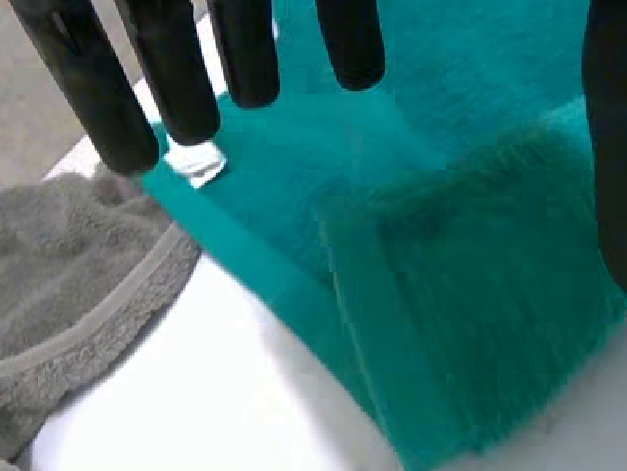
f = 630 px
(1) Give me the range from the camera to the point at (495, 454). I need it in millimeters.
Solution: 151
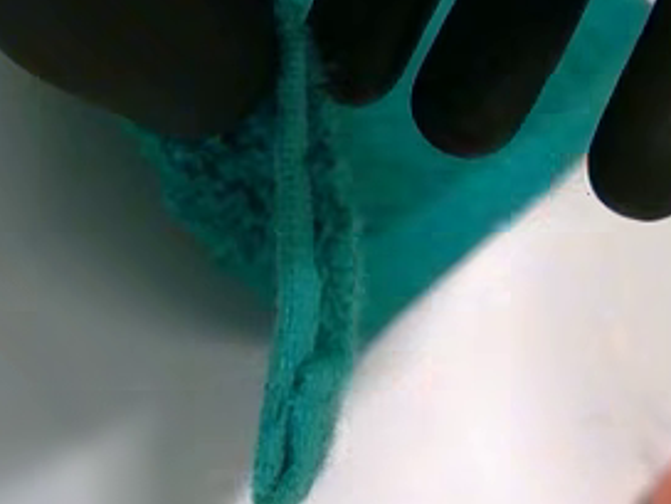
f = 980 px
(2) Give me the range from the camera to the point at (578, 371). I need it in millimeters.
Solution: 253
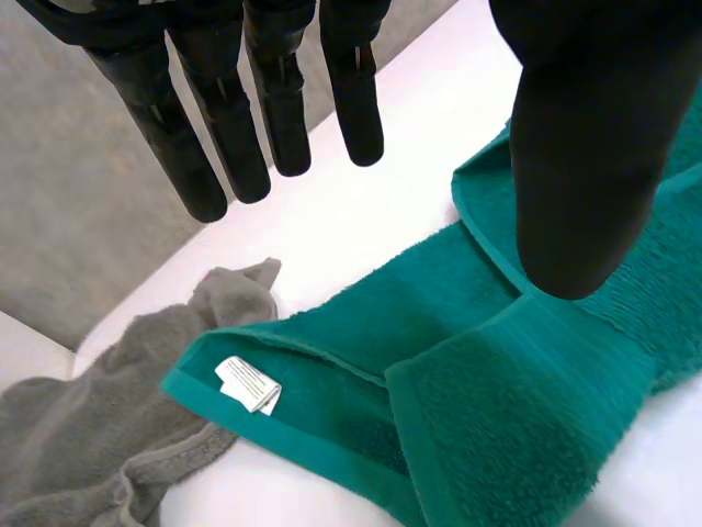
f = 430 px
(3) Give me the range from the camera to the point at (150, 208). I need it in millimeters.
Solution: 624
